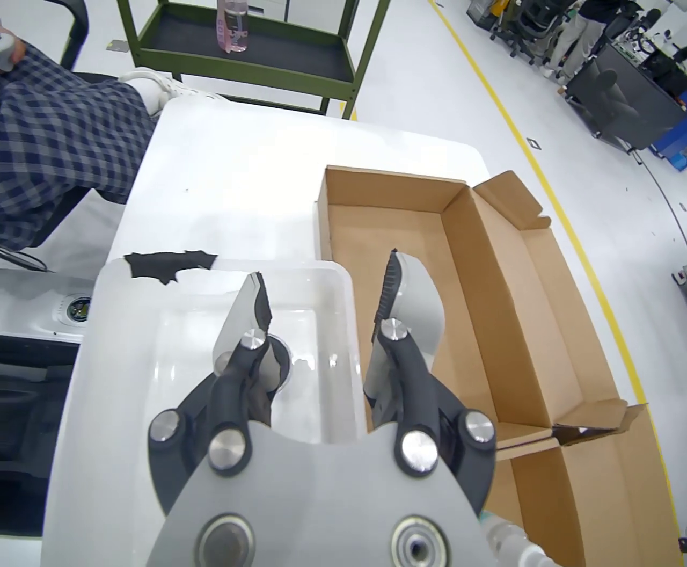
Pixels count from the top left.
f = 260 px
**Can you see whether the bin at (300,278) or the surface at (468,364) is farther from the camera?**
It's the surface at (468,364).

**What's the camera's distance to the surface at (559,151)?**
I'd say 71 in.

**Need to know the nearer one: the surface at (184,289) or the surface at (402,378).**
The surface at (402,378) is nearer.

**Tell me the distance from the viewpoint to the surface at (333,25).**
The camera is 55 in from the surface at (333,25).

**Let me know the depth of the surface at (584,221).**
59 in or so.

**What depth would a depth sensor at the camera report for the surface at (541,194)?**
Maybe 59 in.

